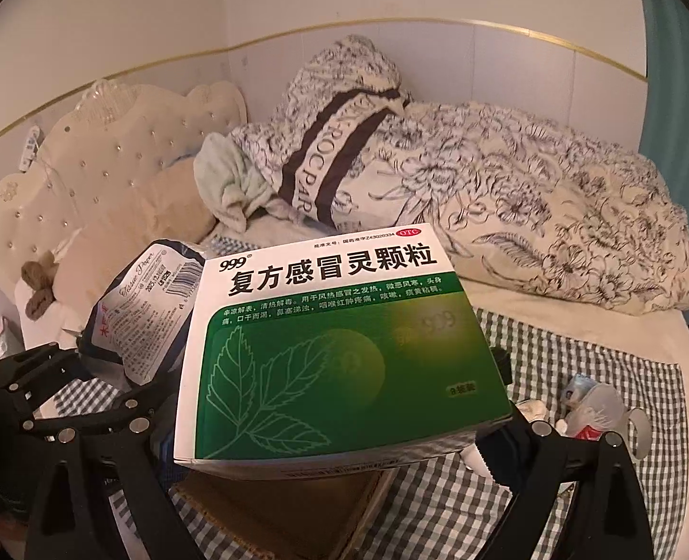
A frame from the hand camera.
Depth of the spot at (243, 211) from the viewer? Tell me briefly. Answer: Approximately 71.4 centimetres.
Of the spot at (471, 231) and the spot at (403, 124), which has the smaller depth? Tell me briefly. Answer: Pretty sure it's the spot at (471, 231).
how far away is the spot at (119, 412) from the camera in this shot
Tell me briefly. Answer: 9.8 centimetres or so.
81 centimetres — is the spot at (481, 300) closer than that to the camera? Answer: yep
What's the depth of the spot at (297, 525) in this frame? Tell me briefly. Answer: The depth is 22.8 centimetres.
